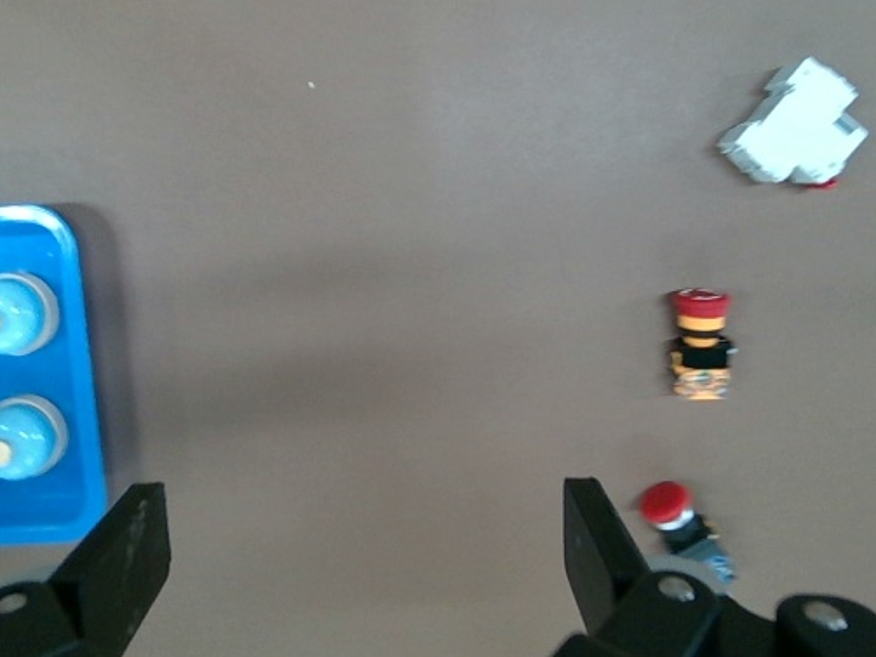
to get to the white breaker located at column 793, row 128, which way does the gripper go and how far on each axis
Answer in centimetres. Roughly is fine.
Estimate: 28 centimetres right, 11 centimetres up and 31 centimetres forward.
What depth does the camera see the red-capped button located at column 678, row 507 at, in centimetres? Roughly is fine.
50 centimetres or so.
Say the move that gets the fingers lined up with the red-capped button located at column 678, row 507. Answer in centimetres. Roughly is fine.
Move 21 centimetres right and 17 centimetres down.
